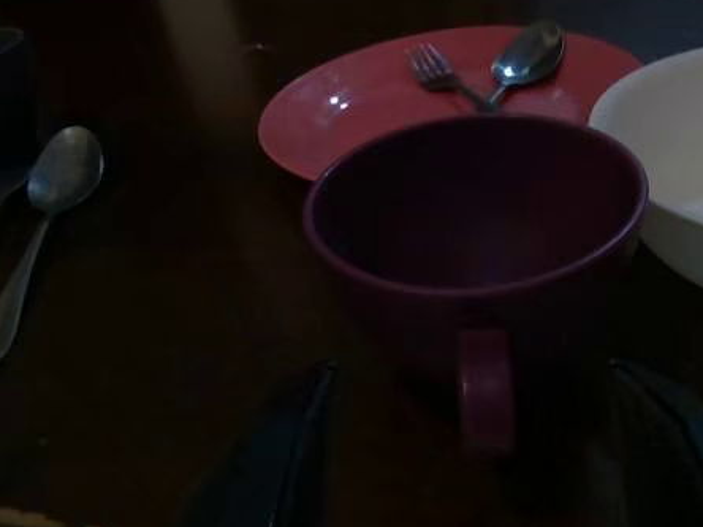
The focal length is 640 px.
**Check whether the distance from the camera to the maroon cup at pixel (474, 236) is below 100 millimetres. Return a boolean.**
false

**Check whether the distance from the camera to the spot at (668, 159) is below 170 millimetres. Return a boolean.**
false

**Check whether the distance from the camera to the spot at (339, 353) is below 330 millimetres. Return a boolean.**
true

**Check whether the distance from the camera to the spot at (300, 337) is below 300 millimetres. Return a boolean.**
true

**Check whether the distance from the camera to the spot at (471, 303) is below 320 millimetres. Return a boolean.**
true

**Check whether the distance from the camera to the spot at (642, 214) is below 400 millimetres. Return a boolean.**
true

